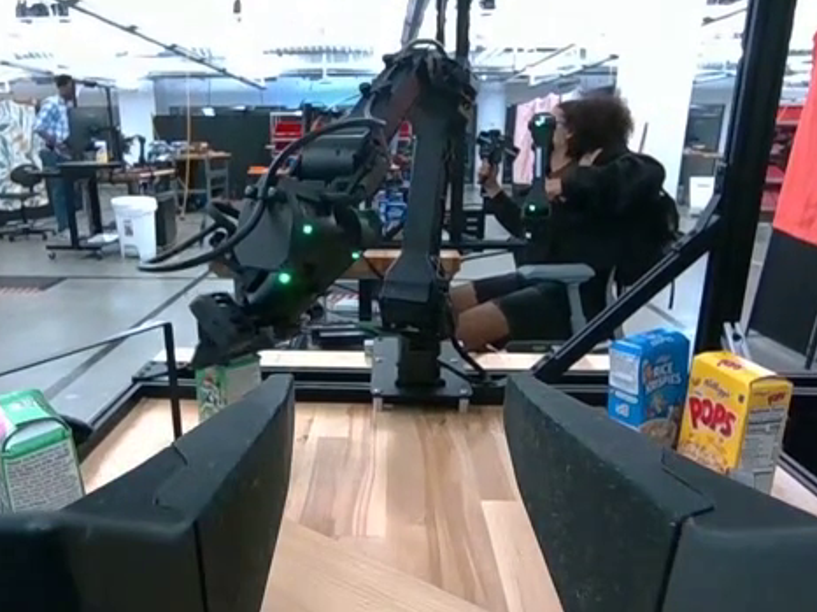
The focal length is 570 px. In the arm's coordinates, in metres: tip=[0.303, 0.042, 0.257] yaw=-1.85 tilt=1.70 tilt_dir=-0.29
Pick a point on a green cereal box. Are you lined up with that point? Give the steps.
Green cereal box: pixel (27, 448)
Spot straight below the gripper: below the picture
Gap right in the picture ≈ -0.192 m
Gap up in the picture ≈ 0.181 m
Picture right, in the arm's axes = (cos(yaw), sin(yaw)) = (cos(-1.85), sin(-1.85)) = (-0.276, -0.961)
Picture up, in the arm's axes = (-sin(yaw), cos(yaw)) = (0.961, -0.276)
Move = gap right · picture right + gap up · picture up = -0.192 · (-0.276, -0.961) + 0.181 · (0.961, -0.276) = (0.227, 0.135) m
Target = tip + move = (0.303, 0.042) + (0.227, 0.135) = (0.530, 0.177) m
Length of the move = √(0.227² + 0.135²) = 0.264 m
Lined up (within 0.02 m)? 0.264 ≥ 0.02, so no
